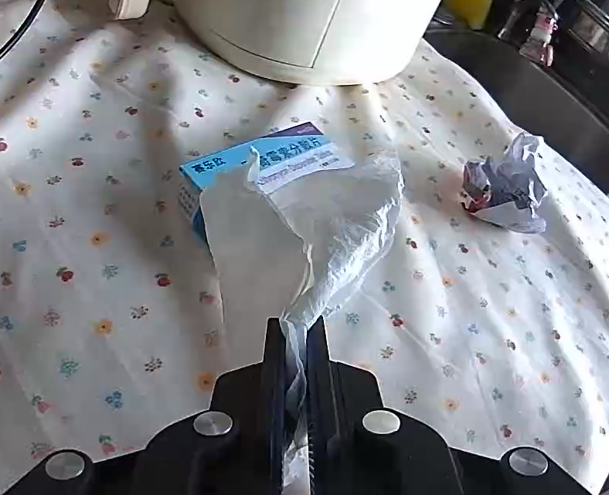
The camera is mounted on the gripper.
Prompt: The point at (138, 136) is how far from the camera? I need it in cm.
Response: 26.5 cm

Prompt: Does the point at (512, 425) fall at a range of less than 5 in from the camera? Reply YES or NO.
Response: NO

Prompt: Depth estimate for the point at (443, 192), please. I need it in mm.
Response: 333 mm

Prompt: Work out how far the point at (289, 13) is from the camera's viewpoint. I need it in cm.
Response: 29.2 cm

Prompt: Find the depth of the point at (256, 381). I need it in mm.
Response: 93 mm

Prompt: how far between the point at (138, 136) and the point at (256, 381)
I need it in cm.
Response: 21.4 cm

